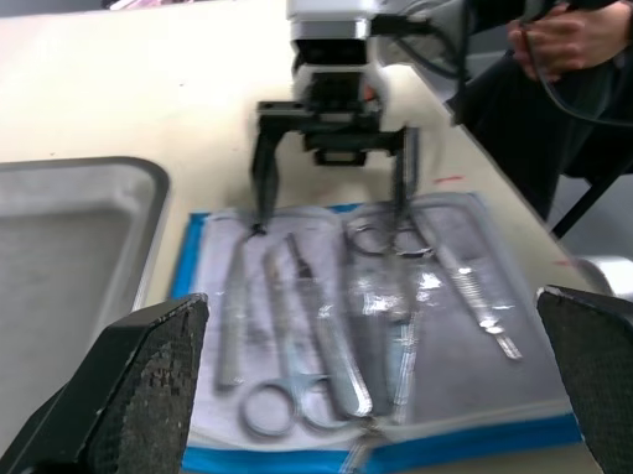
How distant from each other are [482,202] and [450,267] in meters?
0.07

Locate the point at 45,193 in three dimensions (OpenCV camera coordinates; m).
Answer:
(-0.180, -0.029, 0.325)

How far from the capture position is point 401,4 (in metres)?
0.34

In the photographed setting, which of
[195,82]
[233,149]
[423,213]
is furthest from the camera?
[195,82]

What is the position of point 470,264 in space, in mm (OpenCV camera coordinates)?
(83, 15, 262)

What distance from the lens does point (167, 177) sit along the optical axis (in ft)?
1.03

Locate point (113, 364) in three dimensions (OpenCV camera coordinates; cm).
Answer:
(-2.7, 1.7, 6.6)

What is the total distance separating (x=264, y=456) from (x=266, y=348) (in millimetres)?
52

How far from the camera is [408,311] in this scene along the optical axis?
238 mm

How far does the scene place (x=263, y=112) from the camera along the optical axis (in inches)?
11.85

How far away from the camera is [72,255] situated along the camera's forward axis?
29.0cm

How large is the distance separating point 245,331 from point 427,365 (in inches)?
3.43

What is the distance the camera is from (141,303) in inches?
9.90

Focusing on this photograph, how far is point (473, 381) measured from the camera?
0.21 meters

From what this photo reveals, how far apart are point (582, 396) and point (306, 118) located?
0.797 ft

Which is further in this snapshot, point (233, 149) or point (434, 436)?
point (233, 149)

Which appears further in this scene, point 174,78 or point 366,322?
point 174,78

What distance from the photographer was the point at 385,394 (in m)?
0.20

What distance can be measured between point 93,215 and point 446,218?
0.736 ft

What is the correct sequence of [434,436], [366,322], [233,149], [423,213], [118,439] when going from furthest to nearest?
[233,149] → [423,213] → [366,322] → [434,436] → [118,439]

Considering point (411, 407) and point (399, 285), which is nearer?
point (411, 407)

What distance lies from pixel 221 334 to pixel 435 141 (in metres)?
0.22

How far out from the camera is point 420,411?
0.647 ft
